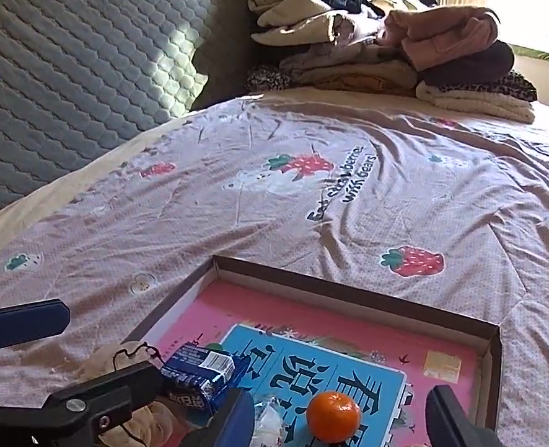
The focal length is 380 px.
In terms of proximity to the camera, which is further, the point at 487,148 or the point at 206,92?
the point at 206,92

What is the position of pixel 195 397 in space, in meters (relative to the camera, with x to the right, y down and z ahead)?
(-0.063, 0.125, 0.259)

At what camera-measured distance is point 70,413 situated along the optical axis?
0.097m

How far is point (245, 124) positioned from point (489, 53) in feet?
2.474

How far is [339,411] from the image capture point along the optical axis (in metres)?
0.231

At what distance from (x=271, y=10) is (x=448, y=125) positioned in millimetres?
782

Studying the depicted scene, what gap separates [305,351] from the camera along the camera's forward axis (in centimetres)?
31.7

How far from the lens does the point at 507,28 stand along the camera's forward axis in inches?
91.33

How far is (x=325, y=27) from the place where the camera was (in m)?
1.132

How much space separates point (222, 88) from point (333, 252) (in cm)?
98.3

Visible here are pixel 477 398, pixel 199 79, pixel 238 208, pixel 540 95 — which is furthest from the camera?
pixel 540 95

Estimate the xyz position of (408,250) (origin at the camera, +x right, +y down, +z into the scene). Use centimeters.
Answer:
(15.9, 3.0, 43.6)

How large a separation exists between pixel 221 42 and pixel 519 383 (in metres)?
1.296

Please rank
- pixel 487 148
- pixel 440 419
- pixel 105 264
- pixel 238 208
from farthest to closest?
pixel 487 148, pixel 238 208, pixel 105 264, pixel 440 419

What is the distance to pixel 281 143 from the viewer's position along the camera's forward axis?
2.427 feet

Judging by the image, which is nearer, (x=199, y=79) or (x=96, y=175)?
(x=96, y=175)

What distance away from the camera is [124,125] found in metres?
0.942

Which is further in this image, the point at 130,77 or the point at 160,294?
the point at 130,77

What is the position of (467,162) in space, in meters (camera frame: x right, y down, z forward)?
(0.345, -0.124, 0.630)

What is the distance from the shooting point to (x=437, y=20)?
3.226 feet

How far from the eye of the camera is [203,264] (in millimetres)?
401

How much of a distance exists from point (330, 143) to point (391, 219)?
0.922 feet

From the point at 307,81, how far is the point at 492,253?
102.8 cm
